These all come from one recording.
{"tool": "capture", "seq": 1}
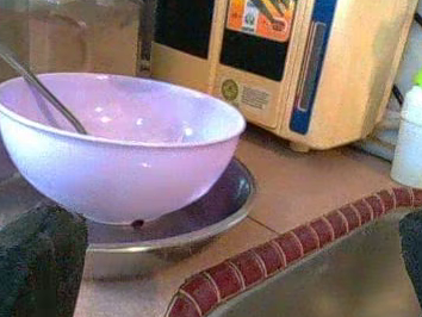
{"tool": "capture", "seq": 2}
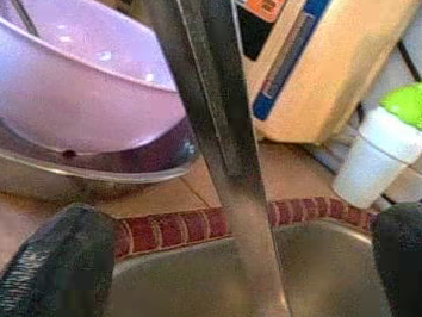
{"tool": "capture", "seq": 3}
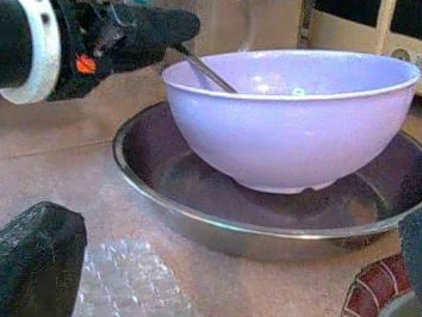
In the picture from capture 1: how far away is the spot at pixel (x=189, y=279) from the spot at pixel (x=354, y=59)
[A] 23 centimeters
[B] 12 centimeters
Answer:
[A] 23 centimeters
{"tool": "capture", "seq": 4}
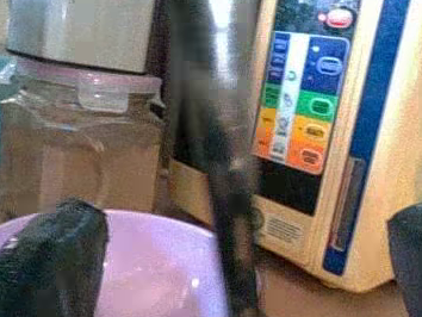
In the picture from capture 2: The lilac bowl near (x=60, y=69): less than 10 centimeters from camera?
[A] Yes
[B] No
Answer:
[B] No
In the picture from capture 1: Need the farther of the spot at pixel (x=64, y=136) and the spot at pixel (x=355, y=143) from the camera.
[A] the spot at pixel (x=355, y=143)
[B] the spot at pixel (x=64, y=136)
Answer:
[A] the spot at pixel (x=355, y=143)
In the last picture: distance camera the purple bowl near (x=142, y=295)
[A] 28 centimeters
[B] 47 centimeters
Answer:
[A] 28 centimeters
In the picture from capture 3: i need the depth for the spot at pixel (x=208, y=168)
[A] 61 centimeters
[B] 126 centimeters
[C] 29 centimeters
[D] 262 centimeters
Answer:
[C] 29 centimeters
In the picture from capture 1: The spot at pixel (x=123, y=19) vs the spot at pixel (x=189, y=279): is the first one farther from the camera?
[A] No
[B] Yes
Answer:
[B] Yes
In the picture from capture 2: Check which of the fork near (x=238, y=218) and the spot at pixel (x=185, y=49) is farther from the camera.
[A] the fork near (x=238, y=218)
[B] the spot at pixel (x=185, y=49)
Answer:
[A] the fork near (x=238, y=218)
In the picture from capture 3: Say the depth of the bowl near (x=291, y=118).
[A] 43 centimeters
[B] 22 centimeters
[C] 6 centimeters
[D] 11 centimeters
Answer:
[B] 22 centimeters
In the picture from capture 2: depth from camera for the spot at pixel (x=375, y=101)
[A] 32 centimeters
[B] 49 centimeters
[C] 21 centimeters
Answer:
[B] 49 centimeters
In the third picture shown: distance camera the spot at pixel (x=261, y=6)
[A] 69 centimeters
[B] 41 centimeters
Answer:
[B] 41 centimeters
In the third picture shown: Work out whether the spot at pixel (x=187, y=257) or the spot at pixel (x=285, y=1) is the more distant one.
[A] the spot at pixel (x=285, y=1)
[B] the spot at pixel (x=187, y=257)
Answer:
[A] the spot at pixel (x=285, y=1)
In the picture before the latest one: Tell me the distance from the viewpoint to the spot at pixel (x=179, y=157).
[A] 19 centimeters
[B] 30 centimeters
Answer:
[B] 30 centimeters
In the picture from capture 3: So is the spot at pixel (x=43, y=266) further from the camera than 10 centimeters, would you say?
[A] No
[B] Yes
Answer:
[A] No
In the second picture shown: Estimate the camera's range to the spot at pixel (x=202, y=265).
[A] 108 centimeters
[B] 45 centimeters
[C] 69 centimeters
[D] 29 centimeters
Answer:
[D] 29 centimeters
